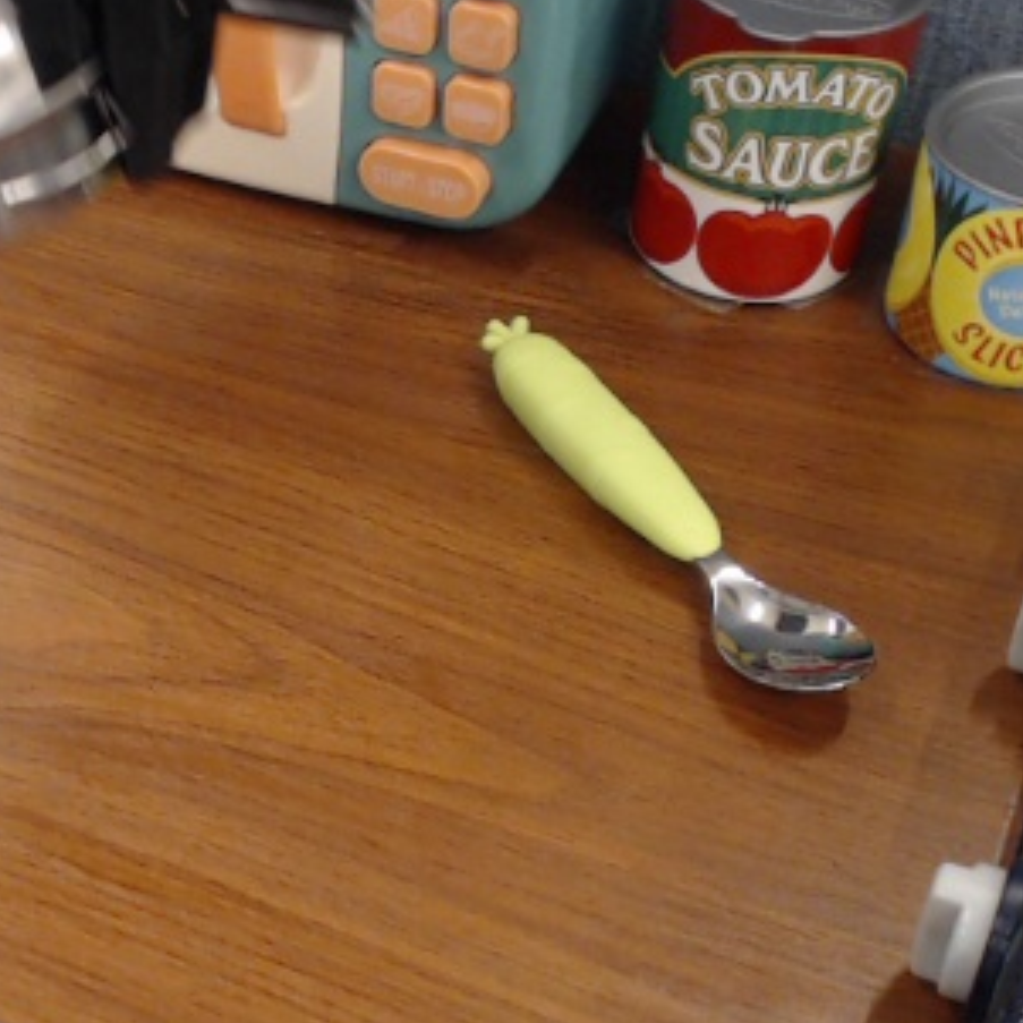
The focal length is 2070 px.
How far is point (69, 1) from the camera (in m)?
0.409
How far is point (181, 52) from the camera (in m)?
0.408
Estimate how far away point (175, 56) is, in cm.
40.8
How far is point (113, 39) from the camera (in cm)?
43.6
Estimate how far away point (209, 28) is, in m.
0.416
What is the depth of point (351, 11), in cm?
40.0
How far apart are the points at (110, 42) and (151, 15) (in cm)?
3.5
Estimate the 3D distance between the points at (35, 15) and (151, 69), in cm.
2.5
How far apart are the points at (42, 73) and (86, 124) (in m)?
0.015
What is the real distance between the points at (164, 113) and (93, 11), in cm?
2.6
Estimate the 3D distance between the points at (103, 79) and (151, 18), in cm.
3.6
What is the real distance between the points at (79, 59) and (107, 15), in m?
0.015
